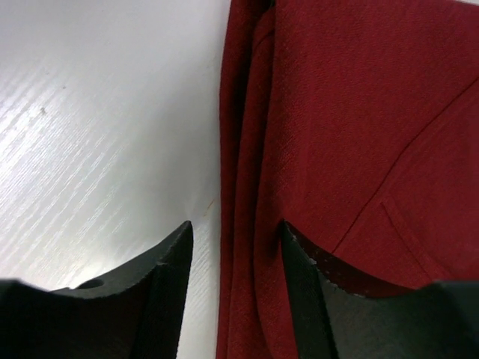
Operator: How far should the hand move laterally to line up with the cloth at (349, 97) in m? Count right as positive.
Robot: 0.063
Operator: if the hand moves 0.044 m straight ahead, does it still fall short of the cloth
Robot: Yes
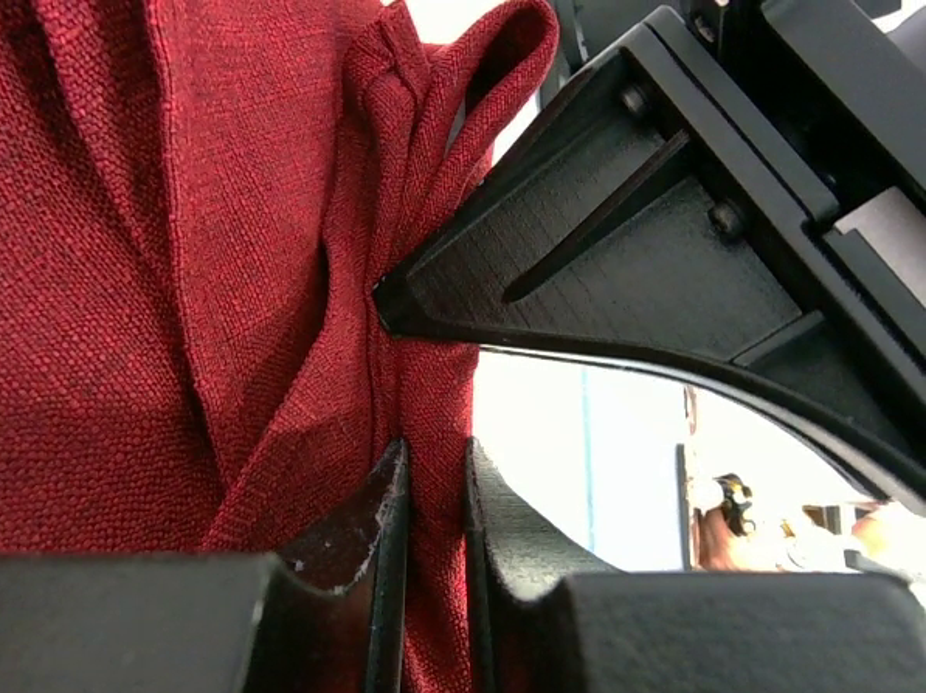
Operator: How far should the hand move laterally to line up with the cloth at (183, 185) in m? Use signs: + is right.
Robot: -0.048
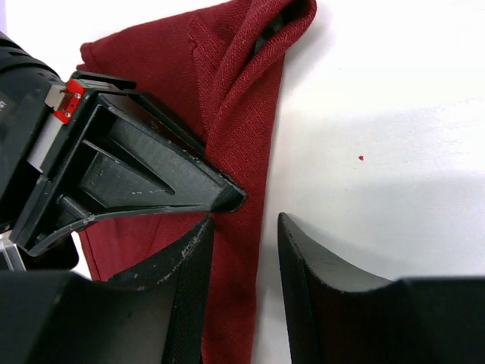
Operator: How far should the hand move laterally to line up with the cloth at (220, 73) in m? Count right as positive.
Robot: -0.010
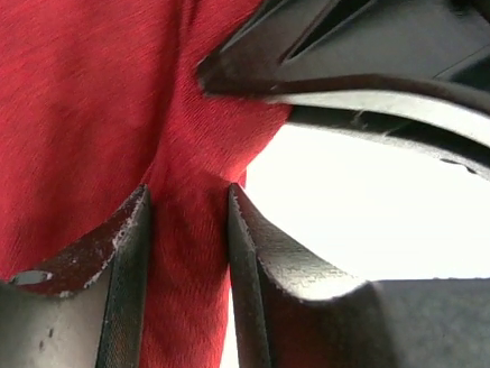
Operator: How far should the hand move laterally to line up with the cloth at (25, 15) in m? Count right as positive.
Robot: -0.051
